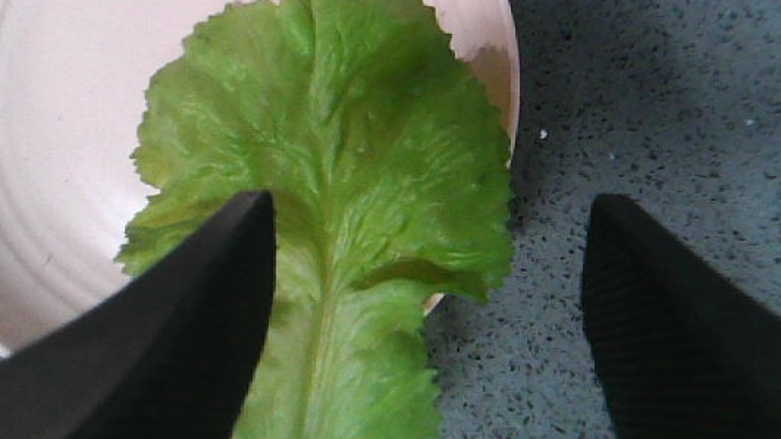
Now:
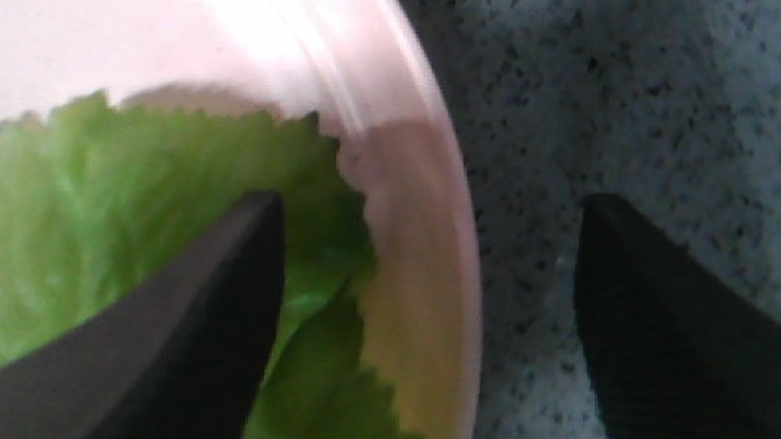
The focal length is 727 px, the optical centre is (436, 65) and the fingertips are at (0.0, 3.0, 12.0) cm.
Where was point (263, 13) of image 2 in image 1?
out of view
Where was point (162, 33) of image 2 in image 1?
out of view
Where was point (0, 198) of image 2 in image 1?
[256, 37]
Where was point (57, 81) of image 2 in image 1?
out of view
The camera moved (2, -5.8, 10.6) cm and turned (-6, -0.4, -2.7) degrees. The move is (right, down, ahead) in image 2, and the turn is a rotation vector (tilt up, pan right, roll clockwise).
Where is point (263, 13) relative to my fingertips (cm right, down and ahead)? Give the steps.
In image 1: out of view, so can't triangulate
Depth by eye ≈ 12.5 cm
Right of the camera = (x − centre x) × depth ÷ focal length = (263 − 436) × 12.5 ÷ 727 = -3.0 cm
Down from the camera = (y − centre y) × depth ÷ focal length = (13 − 65) × 12.5 ÷ 727 = -0.9 cm
From the fingertips = (right, down, depth) − fingertips = (-3.0, -0.9, 12.5) − (0.0, 3.0, 12.0) = (-3.0, -3.9, 0.5) cm
Between the fingers? no
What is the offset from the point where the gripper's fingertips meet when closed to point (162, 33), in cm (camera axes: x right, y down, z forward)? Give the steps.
In image 1: out of view, so can't triangulate
Depth by eye ≈ 13.3 cm
Right of the camera = (x − centre x) × depth ÷ focal length = (162 − 436) × 13.3 ÷ 727 = -5.0 cm
Down from the camera = (y − centre y) × depth ÷ focal length = (33 − 65) × 13.3 ÷ 727 = -0.6 cm
From the fingertips = (right, down, depth) − fingertips = (-5.0, -0.6, 13.3) − (0.0, 3.0, 12.0) = (-5.0, -3.6, 1.3) cm
Between the fingers? no
